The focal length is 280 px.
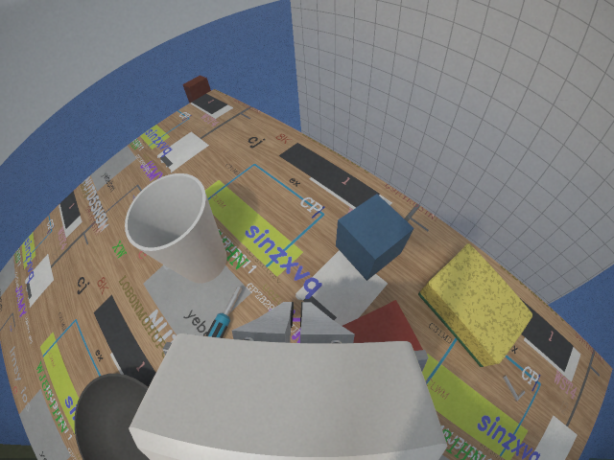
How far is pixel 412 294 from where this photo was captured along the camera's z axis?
278 mm

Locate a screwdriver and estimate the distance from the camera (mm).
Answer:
[224, 318], 260 mm

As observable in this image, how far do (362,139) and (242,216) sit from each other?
48.0cm

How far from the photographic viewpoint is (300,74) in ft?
2.24

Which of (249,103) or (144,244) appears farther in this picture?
(249,103)

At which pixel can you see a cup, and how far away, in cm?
(170, 219), 27.9 cm

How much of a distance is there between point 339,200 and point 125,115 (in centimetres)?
259.6

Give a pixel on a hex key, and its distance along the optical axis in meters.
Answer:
(512, 390), 0.203 meters

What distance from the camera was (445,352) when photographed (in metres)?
0.24

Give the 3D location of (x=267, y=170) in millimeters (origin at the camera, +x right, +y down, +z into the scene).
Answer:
(-56, -85, 383)

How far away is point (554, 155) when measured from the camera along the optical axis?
1.092ft

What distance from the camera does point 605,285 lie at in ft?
3.11

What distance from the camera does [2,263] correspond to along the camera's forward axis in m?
1.24

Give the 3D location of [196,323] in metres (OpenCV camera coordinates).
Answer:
(-0.120, 0.102, 0.272)

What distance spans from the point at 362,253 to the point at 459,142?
398mm

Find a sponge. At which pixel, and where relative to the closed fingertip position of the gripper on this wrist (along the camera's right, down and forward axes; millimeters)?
(477, 307), offset (172, 32, 76)

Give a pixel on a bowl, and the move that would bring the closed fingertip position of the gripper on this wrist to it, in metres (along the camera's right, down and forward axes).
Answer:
(108, 418), offset (-0.218, 0.169, 0.050)

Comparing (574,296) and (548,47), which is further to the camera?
(574,296)

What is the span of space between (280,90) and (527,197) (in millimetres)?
1921

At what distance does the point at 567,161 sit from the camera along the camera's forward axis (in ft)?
1.04

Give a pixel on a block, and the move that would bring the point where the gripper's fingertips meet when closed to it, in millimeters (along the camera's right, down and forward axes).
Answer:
[372, 236], offset (68, -38, 104)

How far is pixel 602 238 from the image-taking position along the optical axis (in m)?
0.32

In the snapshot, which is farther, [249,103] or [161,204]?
[249,103]
